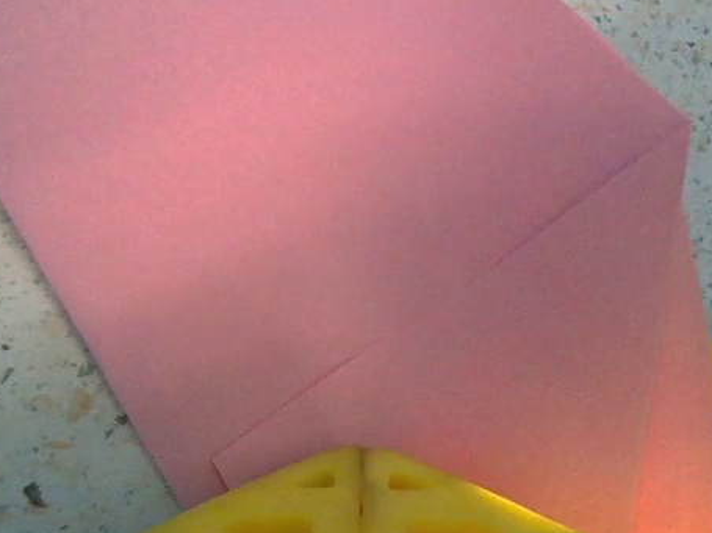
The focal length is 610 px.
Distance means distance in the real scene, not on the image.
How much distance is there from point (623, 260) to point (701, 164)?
3.9cm

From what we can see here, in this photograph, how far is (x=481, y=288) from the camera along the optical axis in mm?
110

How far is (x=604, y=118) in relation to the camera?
0.13 meters

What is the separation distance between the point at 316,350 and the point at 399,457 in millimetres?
21

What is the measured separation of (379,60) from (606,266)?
0.06 meters

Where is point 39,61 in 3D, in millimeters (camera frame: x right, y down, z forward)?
(-46, -30, 87)

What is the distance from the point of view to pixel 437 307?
4.18 inches

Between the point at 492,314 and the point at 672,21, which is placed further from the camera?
the point at 672,21

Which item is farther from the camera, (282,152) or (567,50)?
(567,50)

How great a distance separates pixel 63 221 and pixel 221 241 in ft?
0.07

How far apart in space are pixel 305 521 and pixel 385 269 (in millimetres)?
45

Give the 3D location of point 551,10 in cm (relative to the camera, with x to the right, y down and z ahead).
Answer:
(4.2, -5.5, 13.0)

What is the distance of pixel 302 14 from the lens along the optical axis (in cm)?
10.5

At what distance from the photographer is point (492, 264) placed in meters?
0.11

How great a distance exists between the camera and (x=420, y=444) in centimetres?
10.1

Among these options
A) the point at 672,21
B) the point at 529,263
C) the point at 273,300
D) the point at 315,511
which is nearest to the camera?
the point at 315,511

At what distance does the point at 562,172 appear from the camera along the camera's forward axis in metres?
0.12

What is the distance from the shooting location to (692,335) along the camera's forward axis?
0.13 metres

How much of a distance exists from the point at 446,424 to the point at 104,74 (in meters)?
0.08

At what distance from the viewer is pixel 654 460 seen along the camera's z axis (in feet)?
0.38

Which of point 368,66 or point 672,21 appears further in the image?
point 672,21

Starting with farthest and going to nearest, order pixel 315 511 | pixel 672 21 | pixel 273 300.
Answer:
1. pixel 672 21
2. pixel 273 300
3. pixel 315 511

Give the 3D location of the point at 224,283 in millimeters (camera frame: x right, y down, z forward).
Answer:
(-20, 3, 93)
